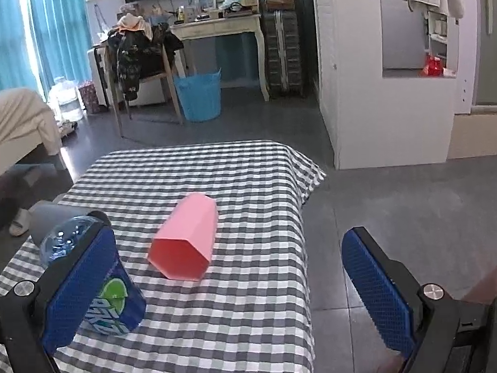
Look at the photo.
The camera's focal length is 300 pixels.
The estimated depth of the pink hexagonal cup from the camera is 27 centimetres.
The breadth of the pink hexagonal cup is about 6 centimetres.
